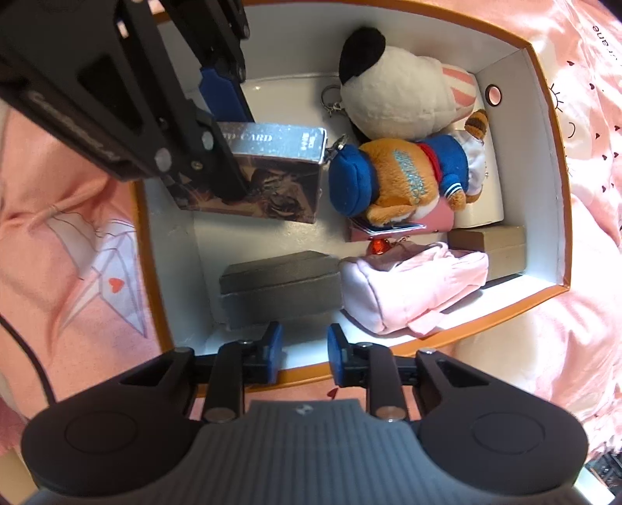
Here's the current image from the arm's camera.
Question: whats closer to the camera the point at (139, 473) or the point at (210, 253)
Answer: point at (139, 473)

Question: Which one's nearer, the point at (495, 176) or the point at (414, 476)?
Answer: point at (414, 476)

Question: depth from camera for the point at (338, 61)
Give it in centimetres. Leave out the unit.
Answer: 17.6

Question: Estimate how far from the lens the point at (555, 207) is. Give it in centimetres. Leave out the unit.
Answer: 15.5

